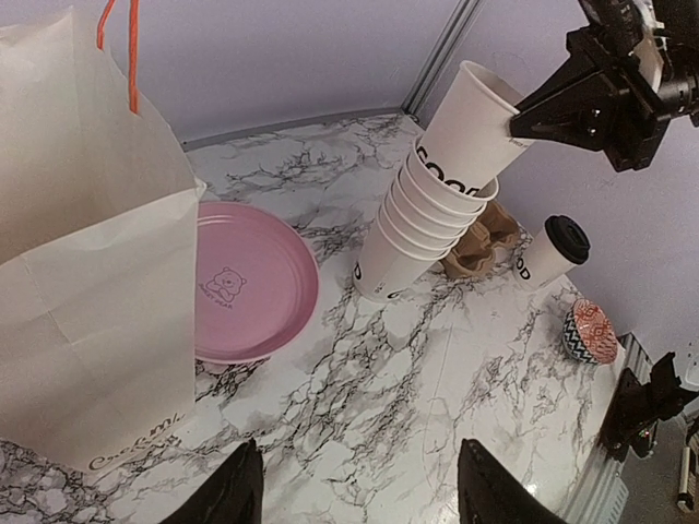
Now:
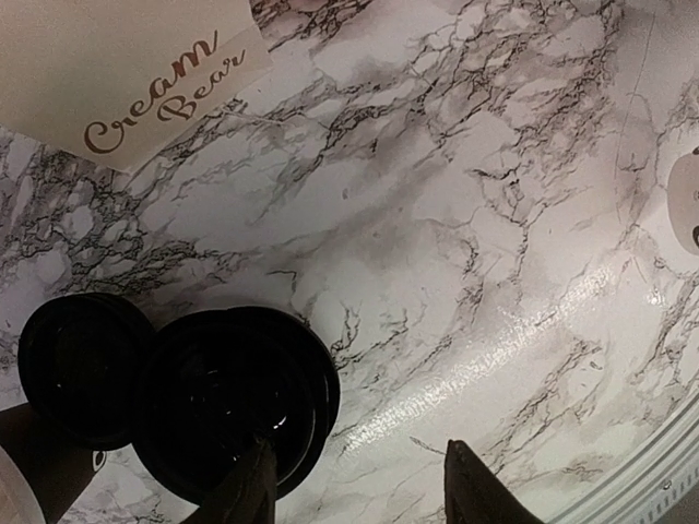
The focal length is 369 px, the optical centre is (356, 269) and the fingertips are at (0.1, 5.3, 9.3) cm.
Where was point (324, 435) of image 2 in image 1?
out of view
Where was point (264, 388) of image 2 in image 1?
out of view
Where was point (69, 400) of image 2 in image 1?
out of view
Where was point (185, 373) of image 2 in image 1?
out of view
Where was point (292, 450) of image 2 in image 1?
out of view
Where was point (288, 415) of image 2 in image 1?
out of view
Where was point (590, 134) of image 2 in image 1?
[402, 438]
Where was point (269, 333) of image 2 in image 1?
out of view
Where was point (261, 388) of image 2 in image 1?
out of view
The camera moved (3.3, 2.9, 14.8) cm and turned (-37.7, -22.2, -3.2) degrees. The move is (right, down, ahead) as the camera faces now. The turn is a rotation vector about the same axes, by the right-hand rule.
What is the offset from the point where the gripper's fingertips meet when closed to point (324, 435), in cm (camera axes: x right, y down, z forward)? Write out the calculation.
Match in image 1: out of view, so can't triangulate
Estimated depth ≈ 15.8 cm
Right of the camera ≈ -1.5 cm
Down from the camera ≈ 7.6 cm
From the fingertips = (right, down, depth) - fingertips = (-1.5, 7.6, 15.8) - (0.1, 5.3, 9.3) = (-1.6, 2.3, 6.5) cm
Between the fingers? no
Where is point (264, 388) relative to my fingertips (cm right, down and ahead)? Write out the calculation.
Match in image 1: out of view, so can't triangulate
Estimated depth ≈ 16.2 cm
Right of the camera ≈ -4.3 cm
Down from the camera ≈ 5.5 cm
From the fingertips = (right, down, depth) - fingertips = (-4.3, 5.5, 16.2) - (0.1, 5.3, 9.3) = (-4.4, 0.2, 6.9) cm
Between the fingers? no
